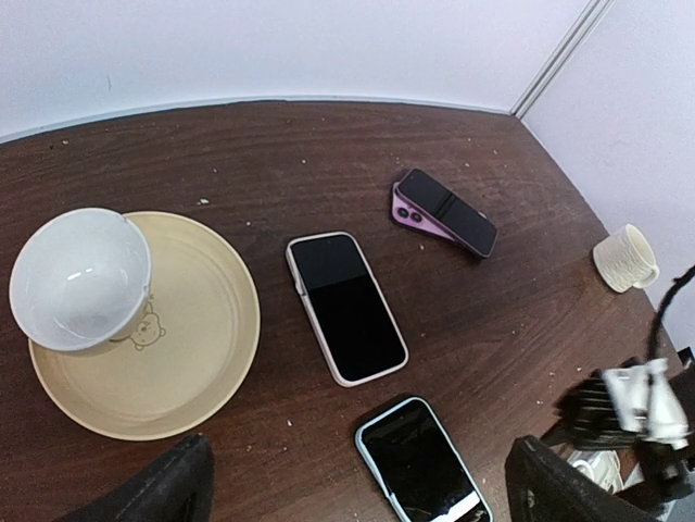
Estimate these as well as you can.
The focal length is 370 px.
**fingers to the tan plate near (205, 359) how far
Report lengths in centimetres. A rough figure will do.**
about 22 cm

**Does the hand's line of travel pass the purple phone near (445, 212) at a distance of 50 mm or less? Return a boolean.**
false

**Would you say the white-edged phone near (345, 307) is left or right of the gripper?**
left

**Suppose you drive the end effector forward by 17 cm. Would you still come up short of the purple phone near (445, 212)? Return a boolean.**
true

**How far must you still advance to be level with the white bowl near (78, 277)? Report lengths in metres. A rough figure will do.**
about 0.15 m

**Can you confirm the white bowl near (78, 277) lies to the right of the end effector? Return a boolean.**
false

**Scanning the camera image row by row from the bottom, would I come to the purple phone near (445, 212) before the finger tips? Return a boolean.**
false

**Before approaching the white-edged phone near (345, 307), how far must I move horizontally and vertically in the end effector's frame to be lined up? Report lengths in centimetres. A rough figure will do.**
1 cm to the left, 8 cm down

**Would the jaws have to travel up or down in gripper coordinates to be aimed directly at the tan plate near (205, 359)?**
down

